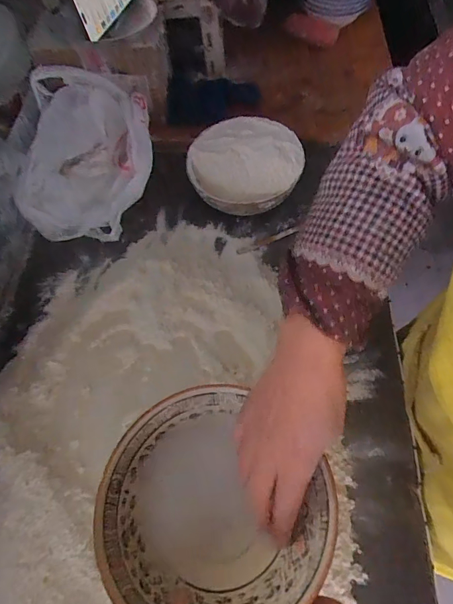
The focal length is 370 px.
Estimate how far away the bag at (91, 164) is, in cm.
59.9
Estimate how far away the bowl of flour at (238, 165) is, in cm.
61.4
